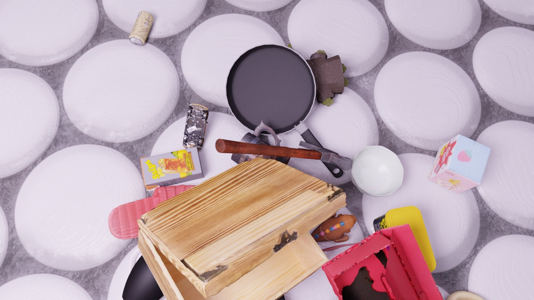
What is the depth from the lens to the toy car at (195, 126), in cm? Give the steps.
Edge pixels: (199, 104), (192, 147)
Real span across the line of sight ≈ 10.0 cm
Apparent span = √((199 - 192)² + (147 - 104)²) = 44 px
Focal length ≈ 380 px
Distance = focal length × real span / apparent span = 380 × 10.0 / 44 = 86.4 cm
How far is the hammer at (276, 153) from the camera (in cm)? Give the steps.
Edge pixels: (217, 141), (351, 160)
Real span across the line of sight ≈ 26.8 cm
Apparent span = √((351 - 217)² + (160 - 141)²) = 135 px
Distance = focal length × real span / apparent span = 380 × 26.8 / 135 = 75.4 cm
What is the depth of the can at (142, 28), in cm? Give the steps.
Edge pixels: (148, 12), (135, 44)
Real span across the line of sight ≈ 8.7 cm
Apparent span = √((148 - 135)² + (44 - 12)²) = 35 px
Distance = focal length × real span / apparent span = 380 × 8.7 / 35 = 94.5 cm
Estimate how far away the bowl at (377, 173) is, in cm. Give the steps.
Edge pixels: (350, 170), (404, 170)
Real span across the line of sight ≈ 12.0 cm
Apparent span = 404 - 350 = 54 px
Distance = focal length × real span / apparent span = 380 × 12.0 / 54 = 84.4 cm
